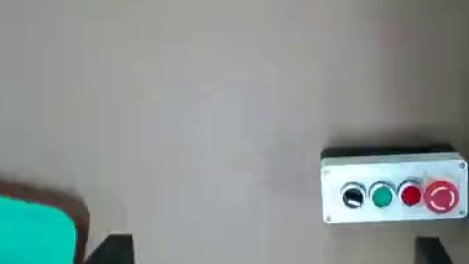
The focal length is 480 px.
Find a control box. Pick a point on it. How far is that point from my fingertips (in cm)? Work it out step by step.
Where the fingertips would meet: at (277, 244), depth: about 15.6 cm
Control box: at (368, 186), depth: about 55.9 cm
Ahead = object depth - fingertip depth = 55.9 - 15.6 = 40.3 cm
Right of the fingertips: about 8.4 cm
Down from the fingertips: about 6.3 cm
Total distance = sqrt(ahead^2 + right^2 + down^2) = sqrt(40.3^2 + 8.4^2 + 6.3^2) = 41.6 cm
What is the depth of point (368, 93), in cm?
61.0
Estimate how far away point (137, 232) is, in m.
0.65
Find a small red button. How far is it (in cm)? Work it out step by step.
Pixel: (442, 196)
Edge pixels: (423, 196), (458, 196)
Apparent size = 458 - 423 = 35 px
Real size: about 3.9 cm
Depth = focal length * real size / apparent size = 480 * 3.9 / 35 = 53.5 cm
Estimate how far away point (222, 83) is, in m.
0.61
